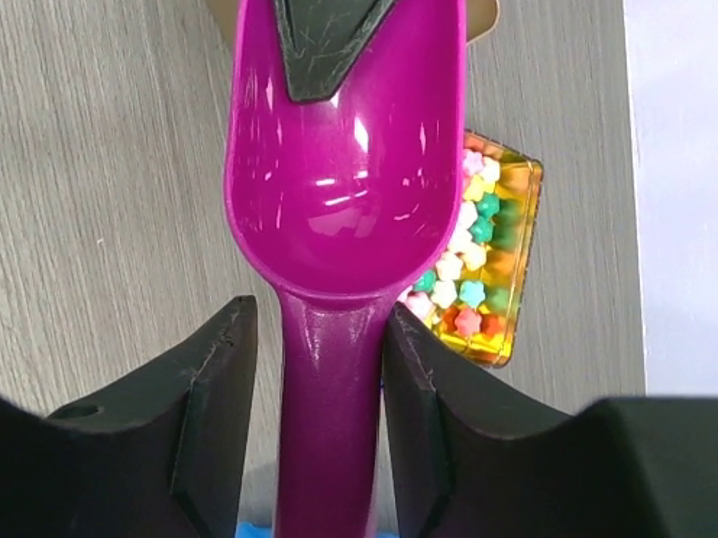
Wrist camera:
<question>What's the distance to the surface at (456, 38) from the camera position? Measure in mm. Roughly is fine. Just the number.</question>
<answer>141</answer>
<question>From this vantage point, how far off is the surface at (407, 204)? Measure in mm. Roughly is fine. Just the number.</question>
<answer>133</answer>
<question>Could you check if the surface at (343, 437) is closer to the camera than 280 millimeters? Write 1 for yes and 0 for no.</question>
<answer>1</answer>
